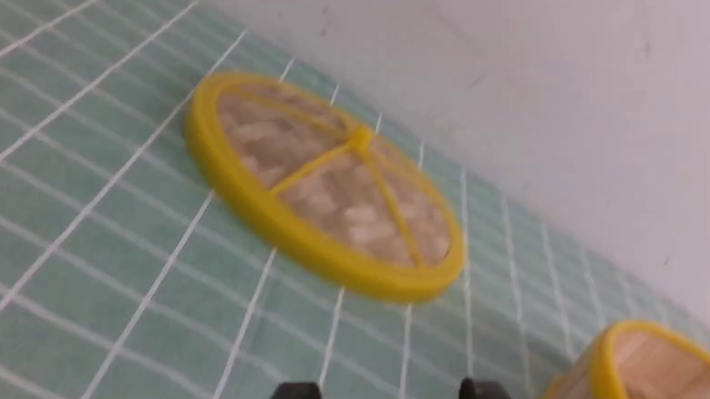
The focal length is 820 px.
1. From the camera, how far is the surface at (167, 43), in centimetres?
63.2 centimetres
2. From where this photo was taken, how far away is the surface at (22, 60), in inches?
19.1 inches
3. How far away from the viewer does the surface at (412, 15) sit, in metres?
0.751 metres
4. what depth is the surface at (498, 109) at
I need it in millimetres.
786 millimetres
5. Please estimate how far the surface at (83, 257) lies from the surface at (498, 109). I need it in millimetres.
498 millimetres
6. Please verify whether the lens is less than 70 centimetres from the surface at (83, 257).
yep
